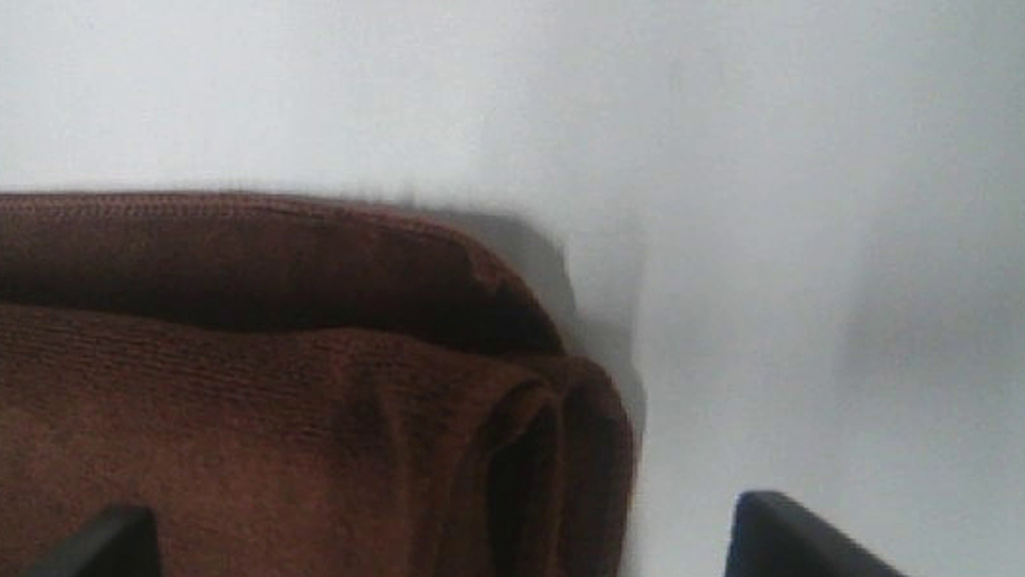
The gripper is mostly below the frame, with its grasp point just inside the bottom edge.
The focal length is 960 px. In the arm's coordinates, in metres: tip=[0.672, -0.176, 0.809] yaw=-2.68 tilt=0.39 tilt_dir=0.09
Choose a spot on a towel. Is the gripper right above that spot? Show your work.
Towel: at (372, 451)
Spot straight below the gripper: (528, 448)
Offset right in the image ≈ -0.021 m
Offset up in the image ≈ 0.004 m
Image right, in the arm's axes = (cos(yaw), sin(yaw)) = (cos(-2.68), sin(-2.68)) = (-0.895, -0.445)
Image up, in the arm's axes = (-sin(yaw), cos(yaw)) = (0.445, -0.895)
Move = offset right · image right + offset up · image up = -0.021 · (-0.895, -0.445) + 0.004 · (0.445, -0.895) = (0.021, 0.006) m
New position = tip + move = (0.672, -0.176) + (0.021, 0.006) = (0.693, -0.170) m
Distance to move = √(0.021² + 0.006²) = 0.022 m
Lined up (within 0.02 m)? 0.022 ≥ 0.02, so no
